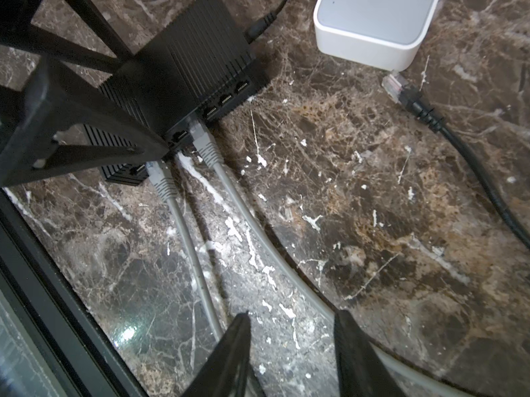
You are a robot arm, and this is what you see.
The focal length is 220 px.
Which item is closer to the fingertips of the robot's gripper, the white box at x=370, y=34 or the marble? Answer in JSON. Answer: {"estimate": "marble"}
Looking at the frame, which way is the free port from the white box at x=370, y=34, up or down? Answer in JSON. Answer: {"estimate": "down"}
left or right: which way does the white box at x=370, y=34 go to reach the free port? Answer in JSON. Answer: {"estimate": "left"}
